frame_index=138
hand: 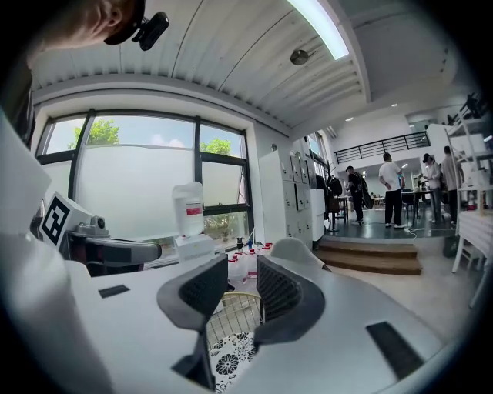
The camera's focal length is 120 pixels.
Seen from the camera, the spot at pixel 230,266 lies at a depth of 1.2 meters.
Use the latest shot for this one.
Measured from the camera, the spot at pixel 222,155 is 1.8 meters away.
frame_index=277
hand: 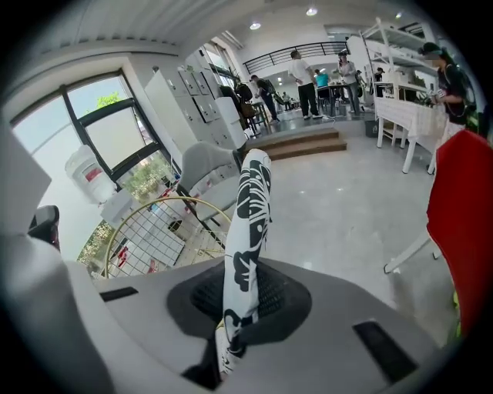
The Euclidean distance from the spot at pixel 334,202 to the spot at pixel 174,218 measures 1.6 meters.
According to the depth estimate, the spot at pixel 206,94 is 1.4 meters from the camera.
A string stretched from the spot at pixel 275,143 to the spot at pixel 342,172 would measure 1.2 meters.
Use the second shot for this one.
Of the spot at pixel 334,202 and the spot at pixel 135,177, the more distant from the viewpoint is the spot at pixel 135,177.
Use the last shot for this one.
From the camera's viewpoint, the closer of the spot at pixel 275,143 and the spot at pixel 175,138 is the spot at pixel 175,138.
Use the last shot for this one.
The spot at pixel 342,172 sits 1.1 meters from the camera.
